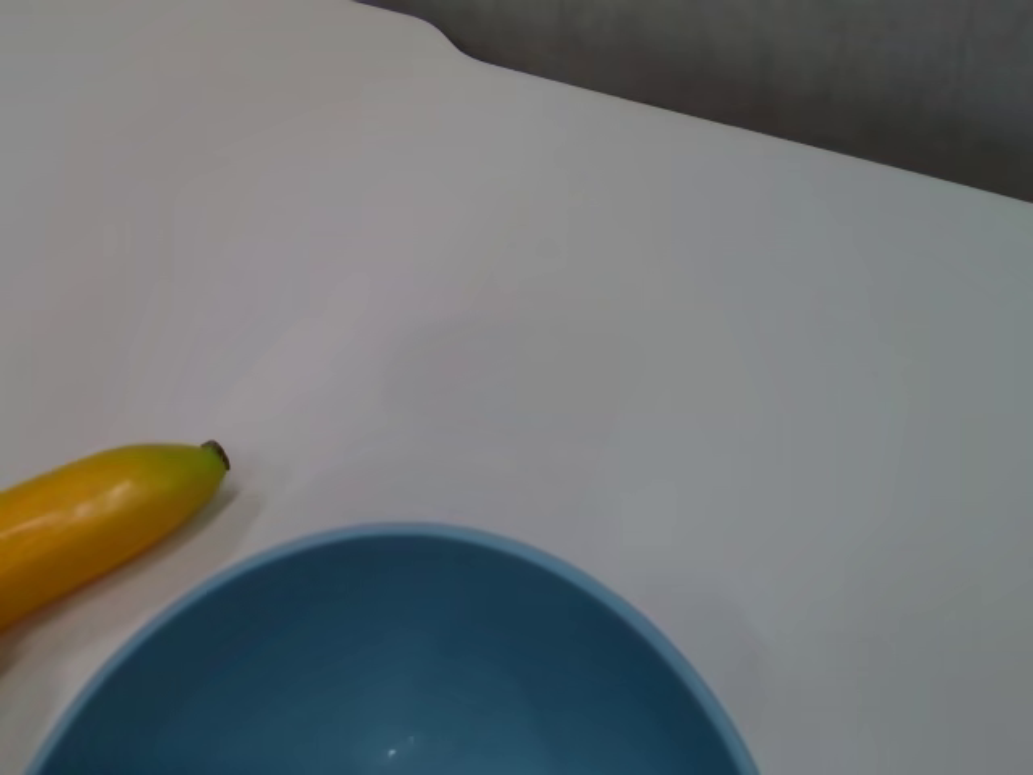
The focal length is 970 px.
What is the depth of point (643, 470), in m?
0.35
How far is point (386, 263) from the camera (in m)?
0.43
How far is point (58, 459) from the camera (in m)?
0.37
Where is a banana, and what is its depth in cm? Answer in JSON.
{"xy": [76, 520], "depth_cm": 31.1}
